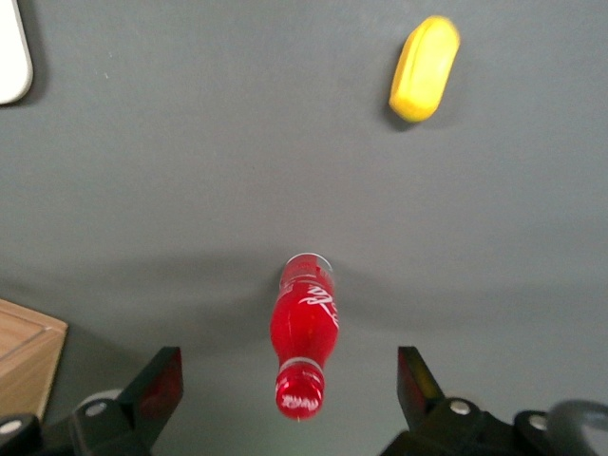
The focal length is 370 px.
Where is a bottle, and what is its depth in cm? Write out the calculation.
Position in the image: (305, 328)
Endpoints: (270, 328), (335, 343)
Apparent size = sqrt((335 - 270)**2 + (343 - 328)**2) = 67 px
Real size ~ 4.3 cm
Depth = focal length * real size / apparent size = 370 * 4.3 / 67 = 23.7 cm
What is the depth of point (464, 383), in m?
0.415
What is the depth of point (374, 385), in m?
0.413
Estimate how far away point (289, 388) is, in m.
0.186
